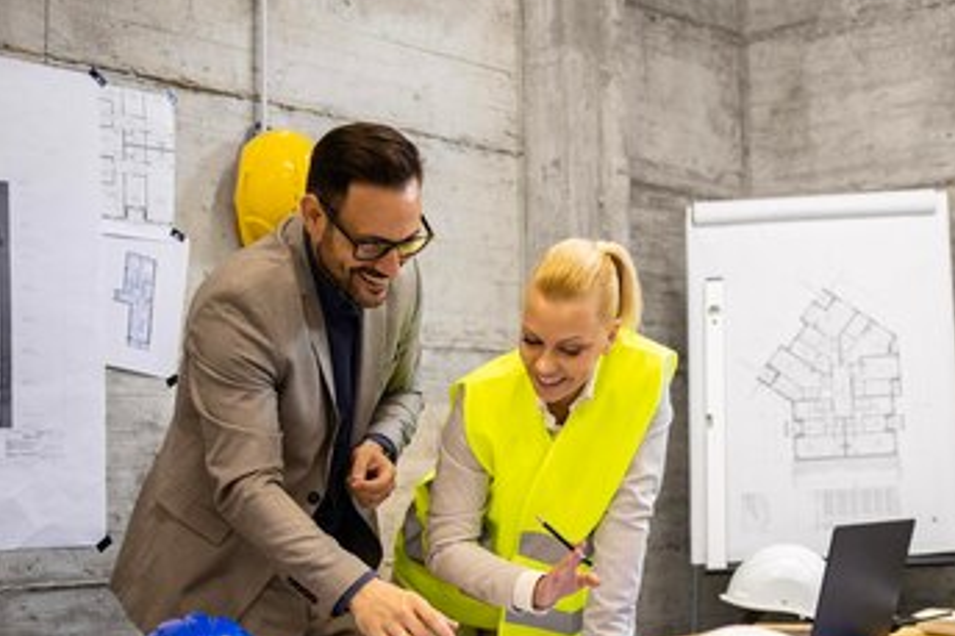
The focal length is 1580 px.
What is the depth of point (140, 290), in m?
3.793
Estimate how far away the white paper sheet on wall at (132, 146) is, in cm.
378.9
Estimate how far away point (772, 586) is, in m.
4.605
